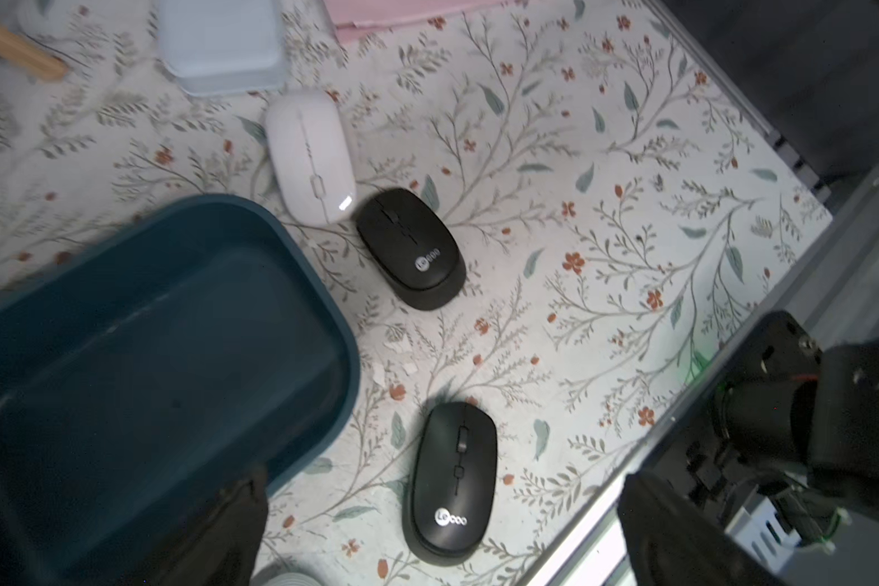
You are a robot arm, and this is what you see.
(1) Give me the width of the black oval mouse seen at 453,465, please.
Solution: About 5.6 cm.
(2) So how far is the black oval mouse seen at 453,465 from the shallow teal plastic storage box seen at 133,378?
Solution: About 22.3 cm.
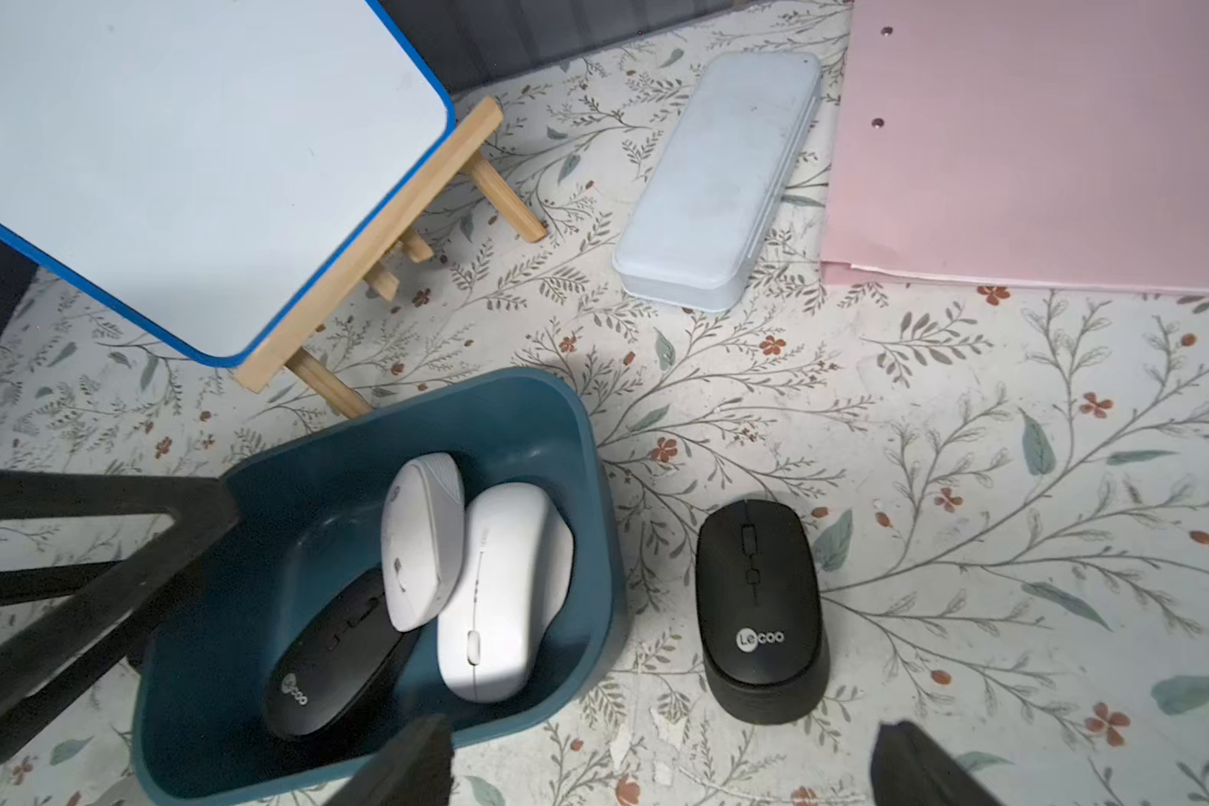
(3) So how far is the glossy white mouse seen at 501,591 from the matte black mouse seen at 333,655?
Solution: About 10.1 cm.
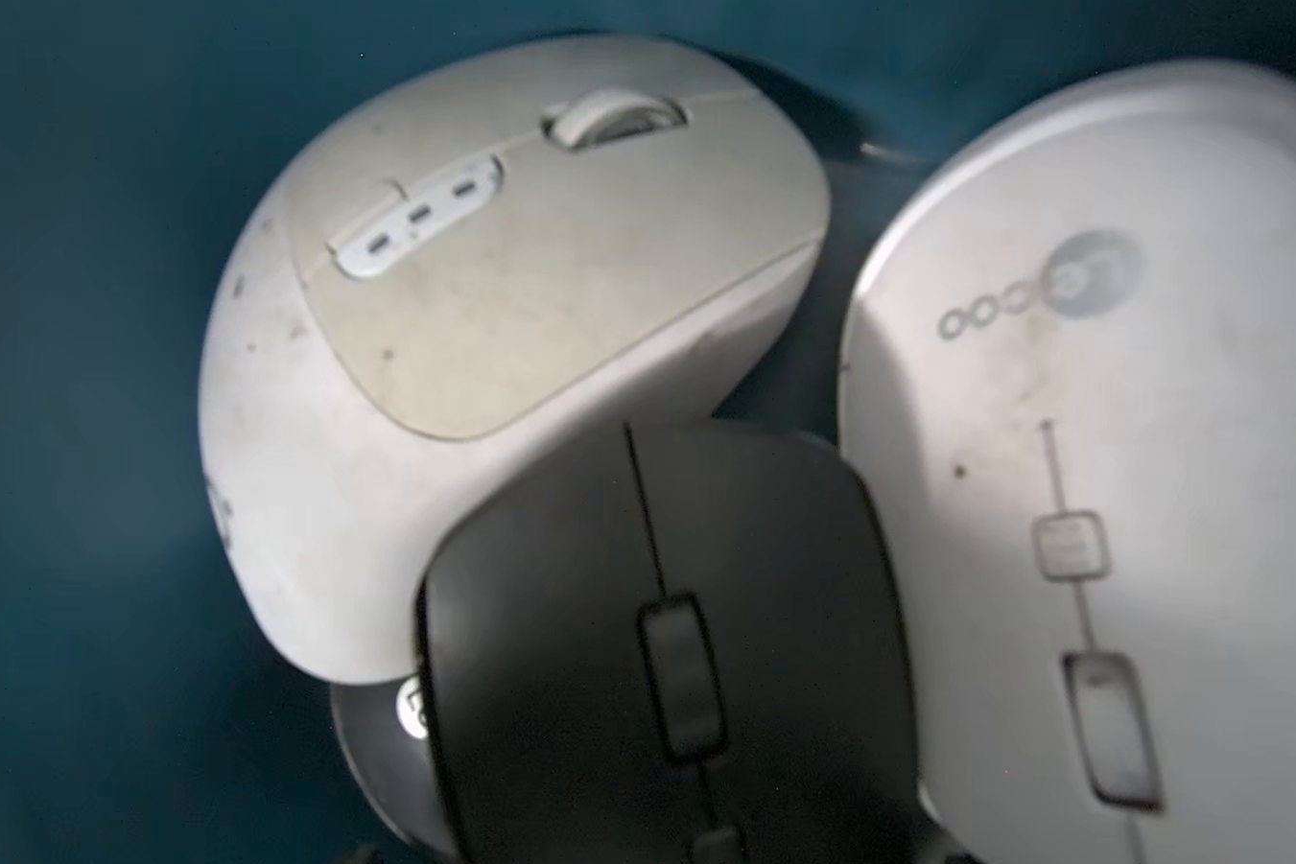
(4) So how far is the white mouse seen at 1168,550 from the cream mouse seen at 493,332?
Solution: About 7.8 cm.
